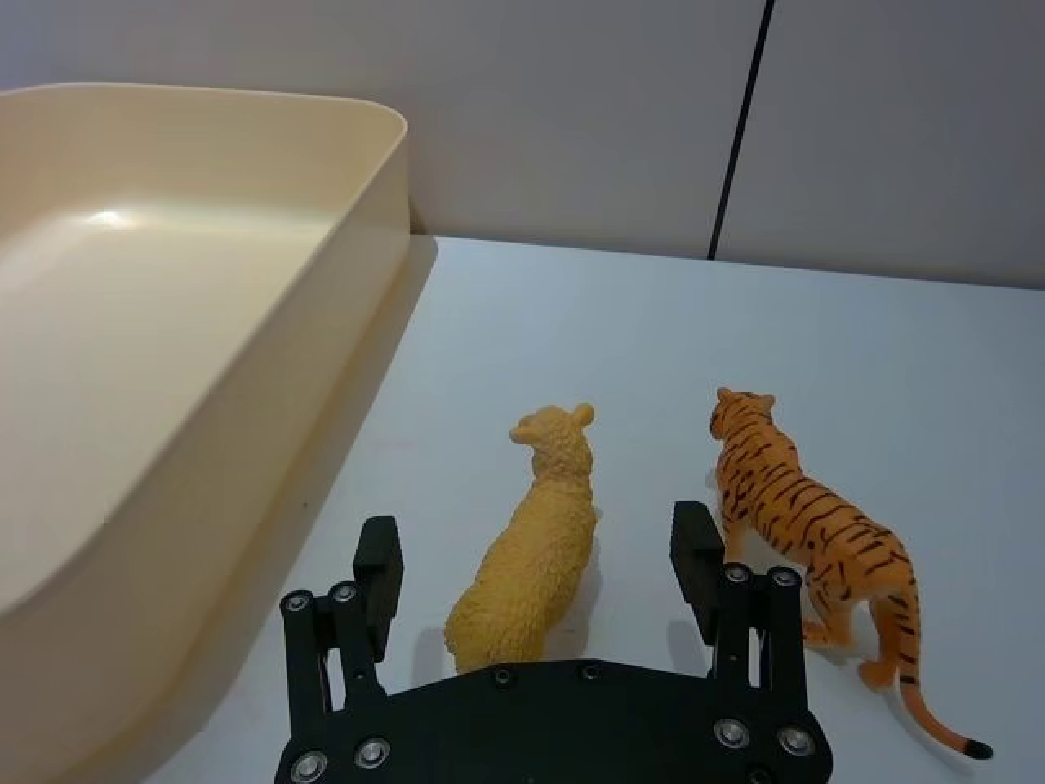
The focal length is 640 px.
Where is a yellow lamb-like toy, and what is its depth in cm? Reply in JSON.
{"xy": [531, 557], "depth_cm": 19.0}
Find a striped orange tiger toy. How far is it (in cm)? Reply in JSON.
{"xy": [817, 547], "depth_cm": 19.1}
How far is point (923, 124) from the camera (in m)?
0.35
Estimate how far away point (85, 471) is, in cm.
27.7
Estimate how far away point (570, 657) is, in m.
0.22
